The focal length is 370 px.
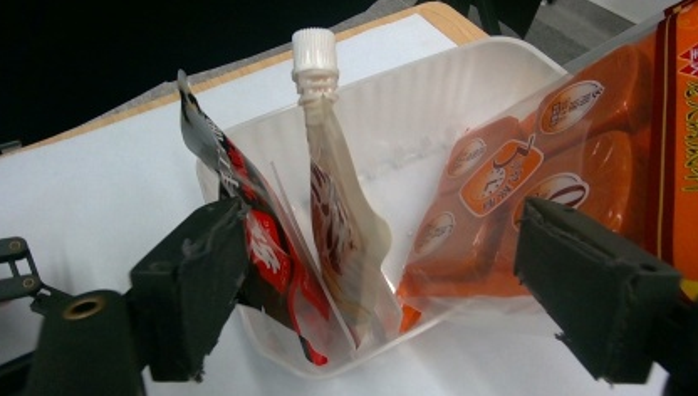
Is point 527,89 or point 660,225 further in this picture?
point 527,89

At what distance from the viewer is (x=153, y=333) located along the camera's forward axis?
6.4 centimetres

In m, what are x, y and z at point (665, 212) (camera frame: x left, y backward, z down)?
(-0.104, -0.119, 0.005)

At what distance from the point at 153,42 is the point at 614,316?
1.248 m

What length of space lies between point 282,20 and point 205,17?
25.9 centimetres

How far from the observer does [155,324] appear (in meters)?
0.064

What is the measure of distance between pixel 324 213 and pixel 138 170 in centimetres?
23.7

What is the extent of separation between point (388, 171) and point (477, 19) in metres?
1.323

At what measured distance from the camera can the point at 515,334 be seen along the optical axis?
23.3 cm

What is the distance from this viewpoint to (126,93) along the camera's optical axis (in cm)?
111.4

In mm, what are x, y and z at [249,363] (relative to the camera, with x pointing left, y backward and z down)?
(64, -233, 106)

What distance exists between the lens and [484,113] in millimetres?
304

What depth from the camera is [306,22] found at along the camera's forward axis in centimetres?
127.3

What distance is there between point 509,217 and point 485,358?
10.1cm

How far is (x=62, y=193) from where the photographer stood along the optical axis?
31.4cm

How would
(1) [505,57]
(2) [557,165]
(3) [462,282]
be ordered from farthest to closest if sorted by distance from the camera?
(1) [505,57] > (3) [462,282] > (2) [557,165]

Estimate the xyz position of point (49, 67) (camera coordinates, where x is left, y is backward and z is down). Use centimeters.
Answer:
(78.4, -94.9, -34.0)

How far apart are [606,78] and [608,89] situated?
0.010 meters

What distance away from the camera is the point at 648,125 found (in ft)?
0.477

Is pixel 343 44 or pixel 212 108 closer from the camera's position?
pixel 212 108

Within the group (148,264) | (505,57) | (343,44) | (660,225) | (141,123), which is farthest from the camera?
(343,44)

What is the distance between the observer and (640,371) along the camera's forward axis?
6.6 centimetres

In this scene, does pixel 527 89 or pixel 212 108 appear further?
pixel 212 108
